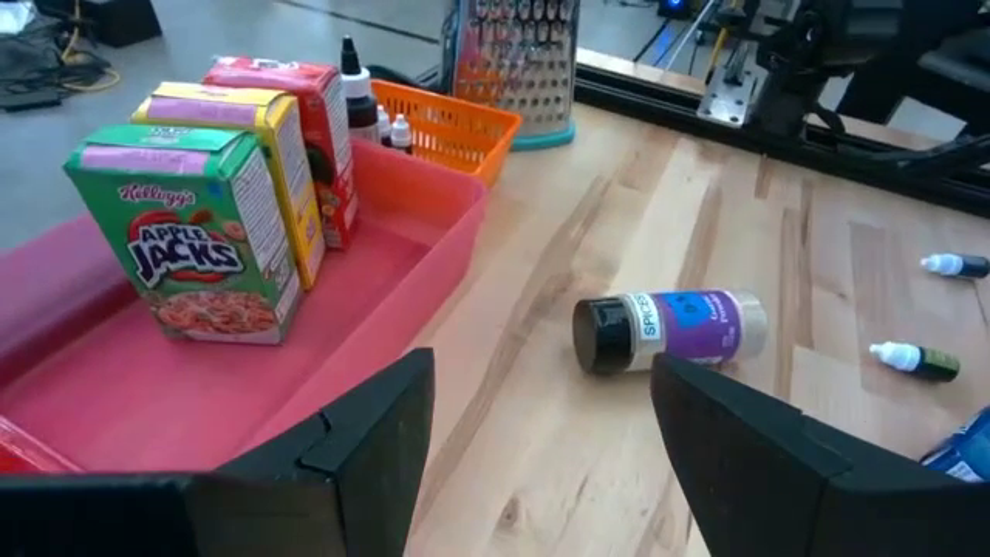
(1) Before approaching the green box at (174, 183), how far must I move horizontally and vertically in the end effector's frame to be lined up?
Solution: 15.9 cm left, 2.1 cm up.
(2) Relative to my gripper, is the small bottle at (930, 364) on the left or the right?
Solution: Right.
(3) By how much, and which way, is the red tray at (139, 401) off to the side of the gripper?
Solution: 20.9 cm left.
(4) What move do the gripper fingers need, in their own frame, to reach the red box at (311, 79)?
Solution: 12.3 cm left, 6.8 cm up, 22.5 cm forward.
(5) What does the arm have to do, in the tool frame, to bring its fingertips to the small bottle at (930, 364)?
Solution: 27.1 cm right, 10.5 cm down, 19.1 cm forward.
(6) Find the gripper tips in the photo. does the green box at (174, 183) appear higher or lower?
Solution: Higher.
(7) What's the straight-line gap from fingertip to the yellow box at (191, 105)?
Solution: 25.0 cm.
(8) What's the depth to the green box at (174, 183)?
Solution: 22.7 cm.
